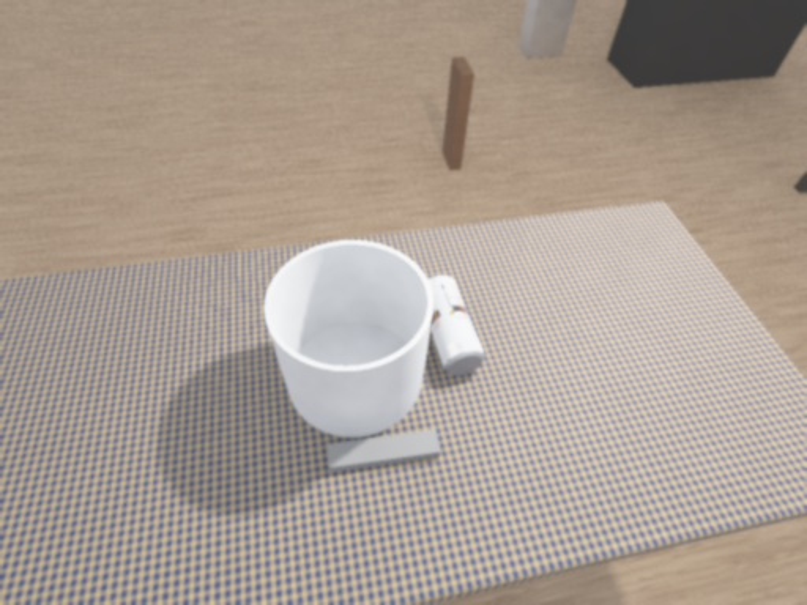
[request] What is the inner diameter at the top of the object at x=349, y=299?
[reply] 16.7 centimeters
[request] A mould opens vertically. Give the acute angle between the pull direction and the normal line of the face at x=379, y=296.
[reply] 89°
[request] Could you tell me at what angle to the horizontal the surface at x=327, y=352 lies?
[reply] 0°
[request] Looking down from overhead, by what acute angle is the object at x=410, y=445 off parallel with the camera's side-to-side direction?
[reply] 9°
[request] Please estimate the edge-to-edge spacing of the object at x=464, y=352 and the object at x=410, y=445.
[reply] 7.7 centimeters
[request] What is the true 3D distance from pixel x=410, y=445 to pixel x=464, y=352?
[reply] 12.7 centimeters
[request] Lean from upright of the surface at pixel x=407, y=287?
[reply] 0°
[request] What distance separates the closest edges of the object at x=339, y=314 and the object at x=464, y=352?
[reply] 2.2 centimeters
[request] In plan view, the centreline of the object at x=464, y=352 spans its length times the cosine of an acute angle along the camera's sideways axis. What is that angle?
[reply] 76°
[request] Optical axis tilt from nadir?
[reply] 39°
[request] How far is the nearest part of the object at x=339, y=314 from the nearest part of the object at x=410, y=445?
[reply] 0.9 centimeters
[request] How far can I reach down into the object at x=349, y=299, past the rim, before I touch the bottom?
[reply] 15.0 centimeters
